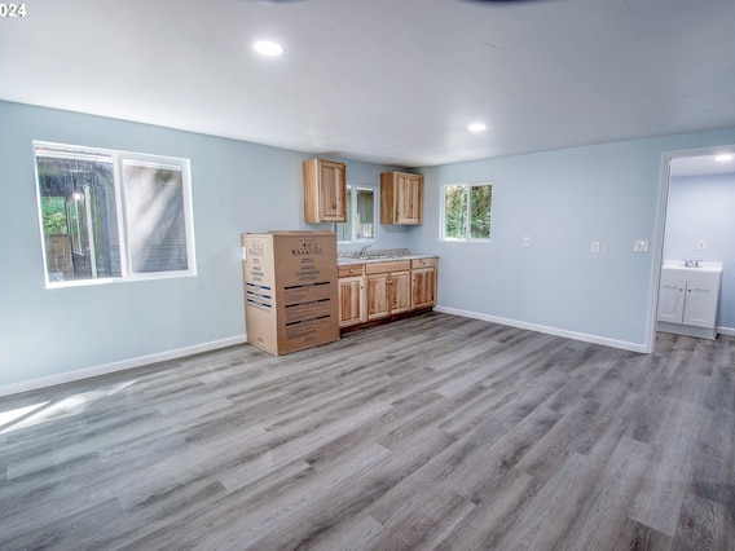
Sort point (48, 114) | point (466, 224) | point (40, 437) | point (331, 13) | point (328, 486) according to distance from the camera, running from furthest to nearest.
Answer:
point (466, 224) > point (48, 114) > point (40, 437) > point (328, 486) > point (331, 13)

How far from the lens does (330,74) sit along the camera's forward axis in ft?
7.75

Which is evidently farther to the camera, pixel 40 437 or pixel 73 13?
pixel 40 437

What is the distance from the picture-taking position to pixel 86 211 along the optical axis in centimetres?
359

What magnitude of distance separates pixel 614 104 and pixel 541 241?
2223 millimetres

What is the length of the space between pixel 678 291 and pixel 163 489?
590 centimetres

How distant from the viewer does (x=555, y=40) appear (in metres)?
1.85

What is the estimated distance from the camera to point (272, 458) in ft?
7.49

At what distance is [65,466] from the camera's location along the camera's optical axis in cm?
227

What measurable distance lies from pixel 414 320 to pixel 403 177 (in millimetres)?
2234

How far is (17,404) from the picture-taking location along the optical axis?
9.90ft

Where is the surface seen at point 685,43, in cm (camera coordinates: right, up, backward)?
(162, 118, -182)

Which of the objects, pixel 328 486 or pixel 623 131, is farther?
pixel 623 131

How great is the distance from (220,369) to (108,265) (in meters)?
1.46

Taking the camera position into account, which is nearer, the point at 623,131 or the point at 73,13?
the point at 73,13

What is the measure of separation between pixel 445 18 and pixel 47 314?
380 cm

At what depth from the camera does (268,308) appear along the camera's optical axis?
13.6ft

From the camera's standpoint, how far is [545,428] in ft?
8.38

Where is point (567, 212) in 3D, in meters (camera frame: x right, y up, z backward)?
(2.50, 0.78, -4.53)

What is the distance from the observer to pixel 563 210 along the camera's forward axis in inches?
180

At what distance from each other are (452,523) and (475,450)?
0.63 m

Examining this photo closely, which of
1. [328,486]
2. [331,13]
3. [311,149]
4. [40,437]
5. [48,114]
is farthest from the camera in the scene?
[311,149]

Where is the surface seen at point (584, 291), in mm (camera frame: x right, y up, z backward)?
(2667, -199, -4447)
